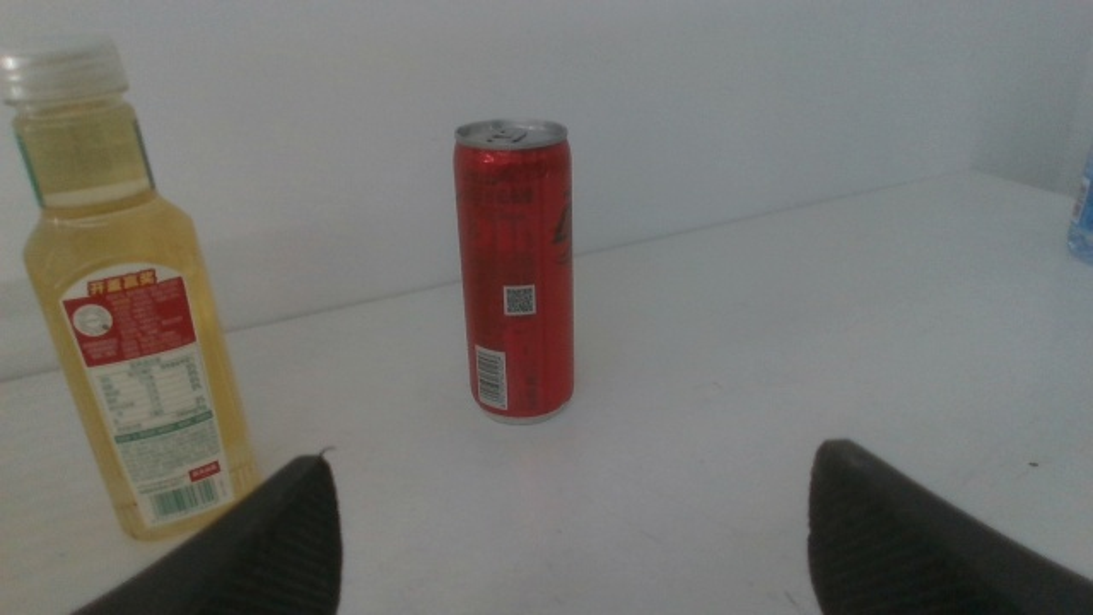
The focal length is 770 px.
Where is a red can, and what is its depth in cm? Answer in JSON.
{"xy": [514, 180], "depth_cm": 33.8}
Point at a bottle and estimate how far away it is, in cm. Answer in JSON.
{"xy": [111, 255], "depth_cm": 28.4}
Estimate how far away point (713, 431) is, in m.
0.40
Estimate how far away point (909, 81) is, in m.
0.69
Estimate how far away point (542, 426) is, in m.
0.41
